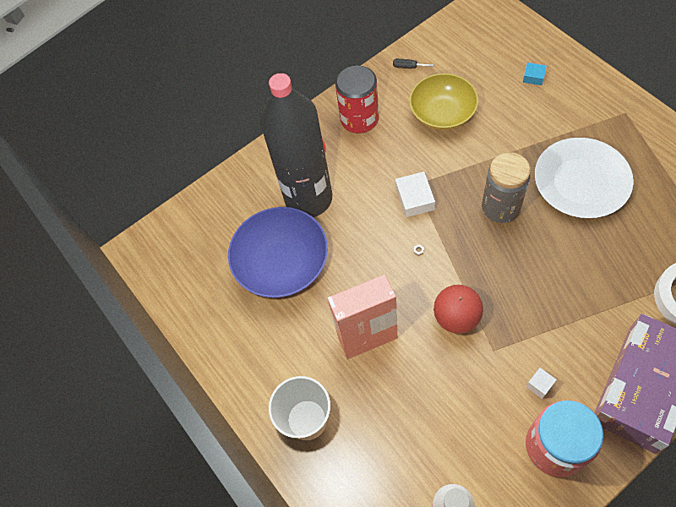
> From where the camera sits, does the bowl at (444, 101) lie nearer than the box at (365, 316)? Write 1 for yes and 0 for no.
0
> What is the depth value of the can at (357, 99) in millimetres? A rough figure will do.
1191
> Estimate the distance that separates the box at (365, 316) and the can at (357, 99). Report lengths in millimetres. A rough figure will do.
426
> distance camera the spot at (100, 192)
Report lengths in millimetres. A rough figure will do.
2214
